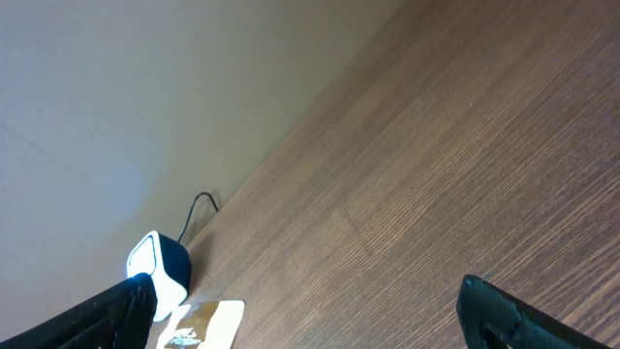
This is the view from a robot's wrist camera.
<question>What's the camera depth reading for the surface at 48,246?
(A) 58 cm
(B) 28 cm</question>
<answer>(A)</answer>
<question>Where along the depth axis is the surface at 419,76, counting from the camera?
(A) 41 cm
(B) 88 cm</question>
<answer>(A)</answer>
<question>Is the distance from the camera to the scanner at pixel 159,262 greater than the distance to the surface at 537,271?
(A) No
(B) Yes</question>
<answer>(B)</answer>
